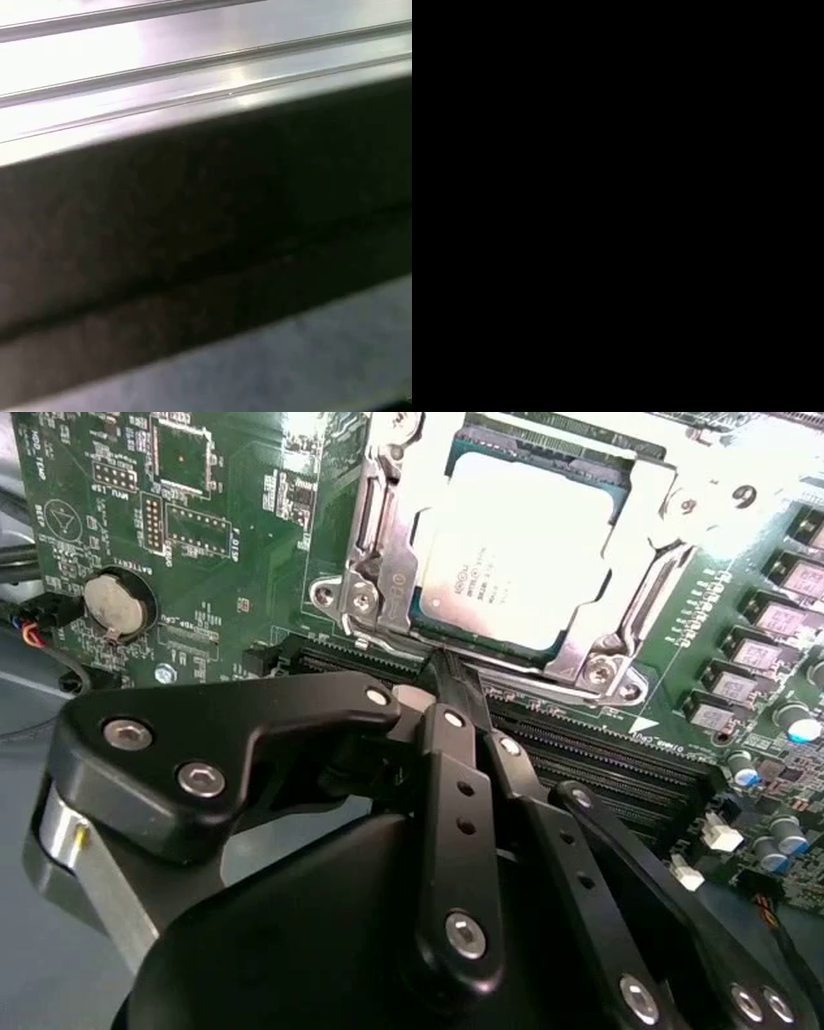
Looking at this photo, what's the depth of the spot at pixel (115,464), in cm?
14.5 cm
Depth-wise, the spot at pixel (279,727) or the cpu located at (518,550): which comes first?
the spot at pixel (279,727)
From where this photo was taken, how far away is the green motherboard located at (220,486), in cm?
14.2 cm
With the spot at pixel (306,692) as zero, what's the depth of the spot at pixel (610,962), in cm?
-3.2 cm
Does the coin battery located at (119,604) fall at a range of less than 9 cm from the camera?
no
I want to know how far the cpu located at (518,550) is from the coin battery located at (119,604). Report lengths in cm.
12.5 cm
